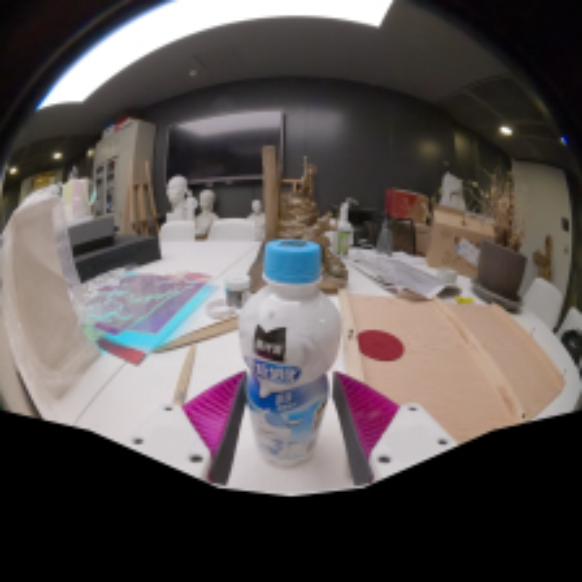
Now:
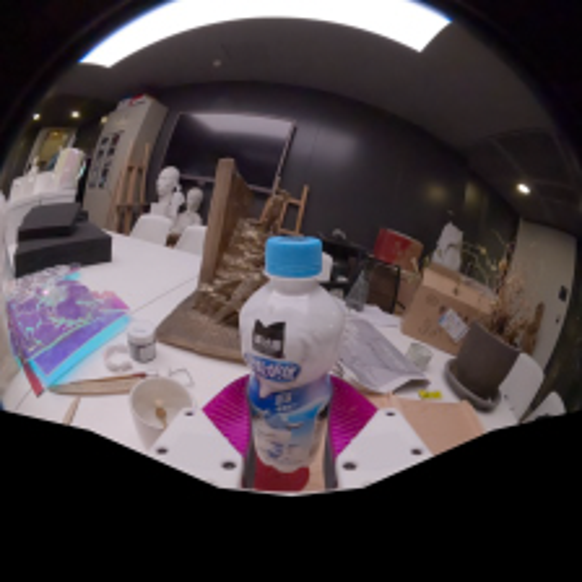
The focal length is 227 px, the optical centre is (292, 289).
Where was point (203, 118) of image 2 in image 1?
[194, 126]
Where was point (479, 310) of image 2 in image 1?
[485, 234]
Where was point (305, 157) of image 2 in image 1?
[300, 140]
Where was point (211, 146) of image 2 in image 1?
[209, 149]
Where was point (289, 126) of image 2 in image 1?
[279, 115]
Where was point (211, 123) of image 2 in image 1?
[203, 128]
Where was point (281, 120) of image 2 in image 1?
[271, 111]
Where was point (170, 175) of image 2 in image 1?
[178, 183]
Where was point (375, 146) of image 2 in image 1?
[362, 117]
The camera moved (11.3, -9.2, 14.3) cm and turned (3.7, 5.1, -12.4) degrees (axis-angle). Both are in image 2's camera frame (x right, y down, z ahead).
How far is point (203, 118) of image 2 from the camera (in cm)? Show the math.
In image 1: (194, 126)
Lens distortion: too large to triangulate
Depth ≈ 194.1 cm
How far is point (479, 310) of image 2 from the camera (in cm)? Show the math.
In image 1: (485, 234)
Lens distortion: too large to triangulate
Depth ≈ 65.9 cm
